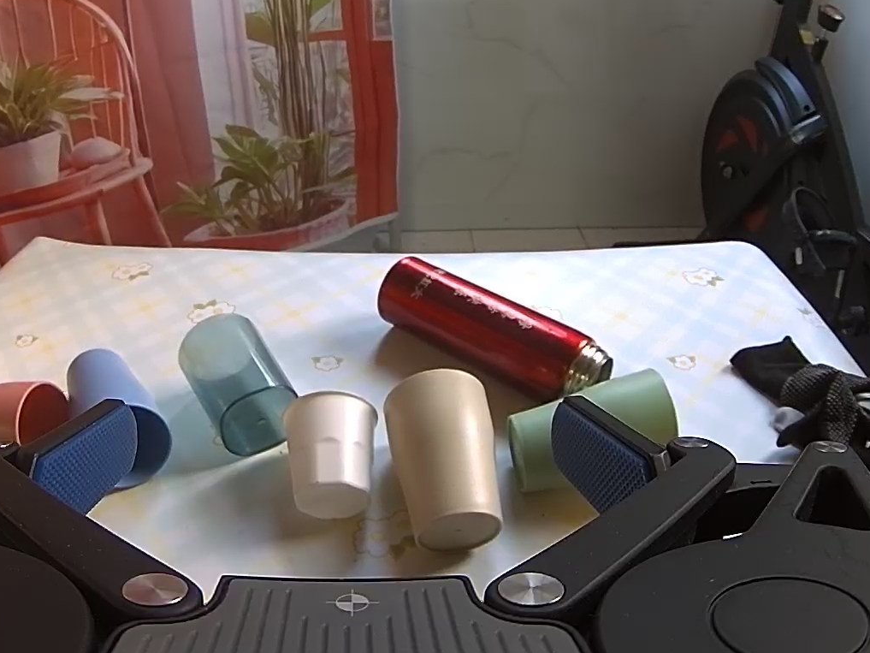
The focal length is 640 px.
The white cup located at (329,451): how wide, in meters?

0.056 meters

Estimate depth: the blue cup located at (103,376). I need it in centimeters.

46.6 centimeters

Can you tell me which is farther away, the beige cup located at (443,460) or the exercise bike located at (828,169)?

the exercise bike

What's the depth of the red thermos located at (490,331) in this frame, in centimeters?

49.8 centimeters

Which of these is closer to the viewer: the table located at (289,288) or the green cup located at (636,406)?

the green cup

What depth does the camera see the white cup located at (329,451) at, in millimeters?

400 millimeters

